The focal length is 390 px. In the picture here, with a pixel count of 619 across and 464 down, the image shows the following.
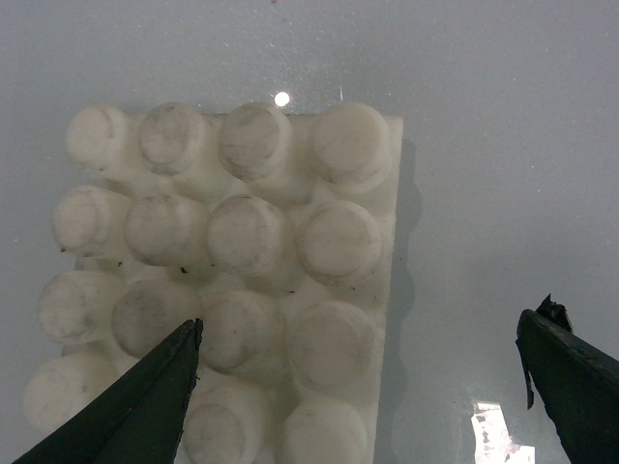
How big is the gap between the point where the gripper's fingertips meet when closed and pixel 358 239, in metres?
0.026

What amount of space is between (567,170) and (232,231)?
0.382 ft

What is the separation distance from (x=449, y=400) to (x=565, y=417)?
0.177ft

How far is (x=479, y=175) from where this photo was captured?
0.139 metres

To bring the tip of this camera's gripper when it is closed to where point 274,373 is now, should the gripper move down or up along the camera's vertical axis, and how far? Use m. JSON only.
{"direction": "down", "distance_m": 0.021}

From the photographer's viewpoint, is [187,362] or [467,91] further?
[467,91]

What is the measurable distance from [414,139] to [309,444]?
110 millimetres

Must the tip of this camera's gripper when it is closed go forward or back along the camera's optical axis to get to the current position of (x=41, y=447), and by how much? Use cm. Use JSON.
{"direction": "back", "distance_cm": 3.9}

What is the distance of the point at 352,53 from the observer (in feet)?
0.508

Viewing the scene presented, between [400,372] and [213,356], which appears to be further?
[400,372]

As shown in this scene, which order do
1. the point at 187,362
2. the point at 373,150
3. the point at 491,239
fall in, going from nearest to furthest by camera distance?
1. the point at 187,362
2. the point at 373,150
3. the point at 491,239

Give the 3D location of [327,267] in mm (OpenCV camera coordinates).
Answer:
(5, 9, 114)

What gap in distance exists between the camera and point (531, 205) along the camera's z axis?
0.134m

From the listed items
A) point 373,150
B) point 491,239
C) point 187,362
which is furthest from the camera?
point 491,239

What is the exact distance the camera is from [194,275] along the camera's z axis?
136 mm

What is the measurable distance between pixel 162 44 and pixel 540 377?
0.193 meters

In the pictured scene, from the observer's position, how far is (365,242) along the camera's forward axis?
11.3 centimetres

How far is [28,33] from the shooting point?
0.196m

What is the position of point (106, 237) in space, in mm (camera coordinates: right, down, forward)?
(-73, 0, 138)

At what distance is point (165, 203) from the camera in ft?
0.430

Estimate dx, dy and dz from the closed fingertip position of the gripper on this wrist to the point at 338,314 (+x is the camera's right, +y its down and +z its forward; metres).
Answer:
(0.000, 0.000, 0.011)

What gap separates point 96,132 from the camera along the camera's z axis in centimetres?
14.0

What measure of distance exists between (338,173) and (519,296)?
76 mm

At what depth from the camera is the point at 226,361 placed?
11.6 centimetres

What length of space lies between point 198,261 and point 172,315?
0.021 meters

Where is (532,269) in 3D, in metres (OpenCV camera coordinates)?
(0.077, 0.011, 0.132)

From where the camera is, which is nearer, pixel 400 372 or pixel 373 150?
pixel 373 150
